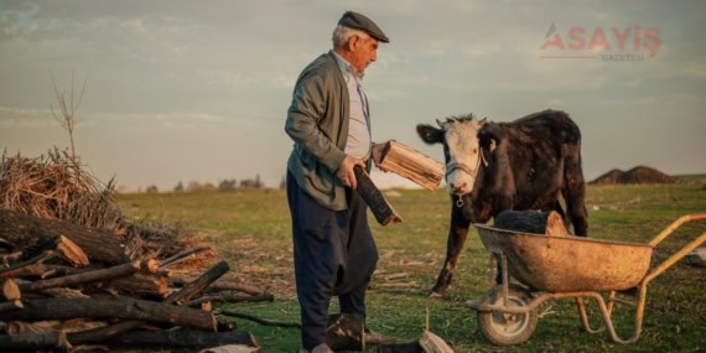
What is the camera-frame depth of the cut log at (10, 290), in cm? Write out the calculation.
Edges: (10, 278), (10, 300)
Physical size across the view ≈ 17.6 cm
Size in the image = 300 - 278 = 22 px
Focal length ≈ 790 px
Depth = focal length · physical size / size in the image = 790 · 17.6 / 22 = 632.0 cm
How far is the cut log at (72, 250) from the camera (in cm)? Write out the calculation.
Edges: (58, 236), (87, 265)
Physical size across the view ≈ 35.7 cm
Size in the image = √((87 - 58)² + (265 - 236)²) = 41 px
Depth = focal length · physical size / size in the image = 790 · 35.7 / 41 = 687.9 cm
